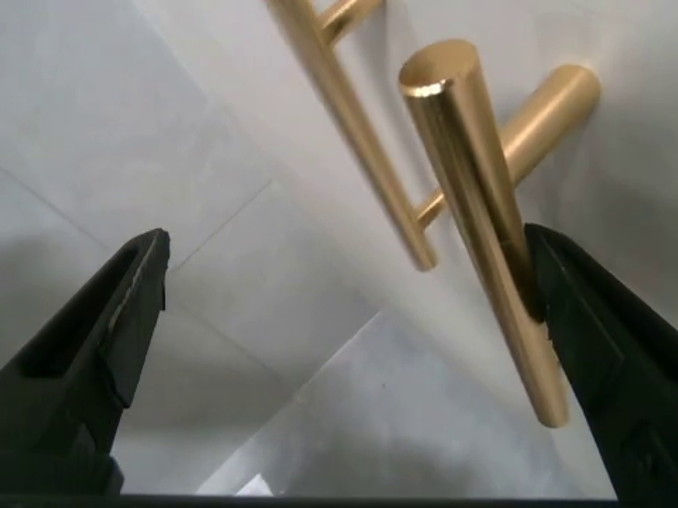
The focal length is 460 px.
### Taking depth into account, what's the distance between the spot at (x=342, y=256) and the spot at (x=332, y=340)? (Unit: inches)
6.7 in

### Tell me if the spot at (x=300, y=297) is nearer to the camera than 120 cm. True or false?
True

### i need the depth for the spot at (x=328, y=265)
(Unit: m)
0.727 m

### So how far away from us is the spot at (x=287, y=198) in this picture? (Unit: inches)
25.6 in

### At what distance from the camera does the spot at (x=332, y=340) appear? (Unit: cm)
81.2 cm

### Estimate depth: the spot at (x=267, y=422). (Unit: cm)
84.7 cm

